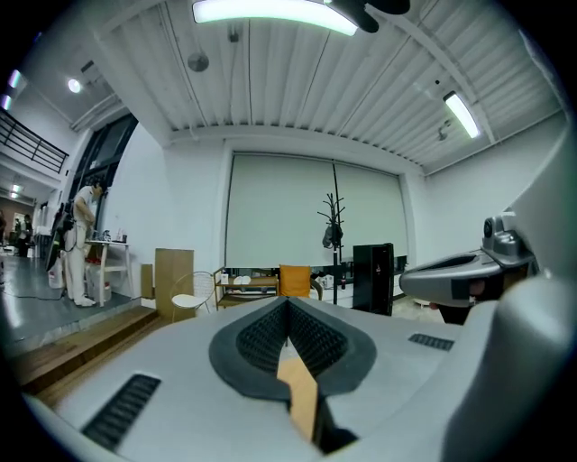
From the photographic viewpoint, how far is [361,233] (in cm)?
215.5

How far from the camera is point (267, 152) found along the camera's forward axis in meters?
2.095

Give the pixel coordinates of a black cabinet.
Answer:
[371, 276]

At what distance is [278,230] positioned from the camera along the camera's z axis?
1.928 meters

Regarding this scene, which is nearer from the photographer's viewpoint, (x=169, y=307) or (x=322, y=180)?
(x=169, y=307)

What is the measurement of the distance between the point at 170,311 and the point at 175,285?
36.5 cm

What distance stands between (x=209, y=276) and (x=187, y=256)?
0.378 meters

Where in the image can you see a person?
(77, 247)

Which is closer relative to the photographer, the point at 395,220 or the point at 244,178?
the point at 244,178

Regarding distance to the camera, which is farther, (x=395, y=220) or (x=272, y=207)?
(x=395, y=220)

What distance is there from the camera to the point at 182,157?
5.391 ft

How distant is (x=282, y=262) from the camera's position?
187.7 centimetres

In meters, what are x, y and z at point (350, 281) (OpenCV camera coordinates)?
(0.986, 0.813, 1.956)

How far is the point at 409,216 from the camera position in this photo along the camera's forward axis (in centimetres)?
233.5

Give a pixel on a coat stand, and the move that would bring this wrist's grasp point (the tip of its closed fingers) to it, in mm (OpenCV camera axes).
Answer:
(334, 226), offset (571, -106, 1532)

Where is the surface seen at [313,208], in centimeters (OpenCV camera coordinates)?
(39.8, -33.0, 206.3)

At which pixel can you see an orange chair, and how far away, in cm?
(295, 280), 155.4 cm

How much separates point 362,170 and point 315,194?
1.244 m

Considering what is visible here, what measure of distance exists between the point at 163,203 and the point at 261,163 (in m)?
1.577

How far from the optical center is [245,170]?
1981 millimetres

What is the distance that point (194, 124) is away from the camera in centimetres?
160.1
